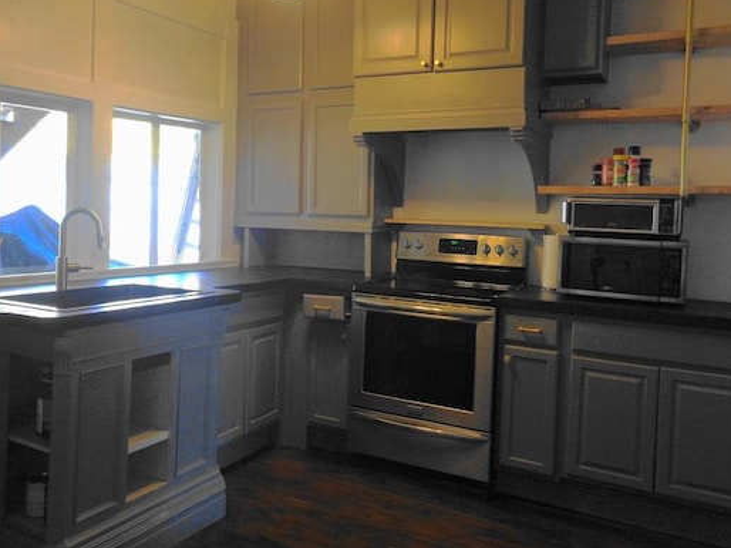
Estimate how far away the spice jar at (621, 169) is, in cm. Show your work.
Opposite edges: (620, 147), (620, 185)
Real size ≈ 16.7 cm
Size in pixels = 185 - 147 = 38 px
Focal length ≈ 670 px
Depth = focal length × real size / size in pixels = 670 × 16.7 / 38 = 294.4 cm
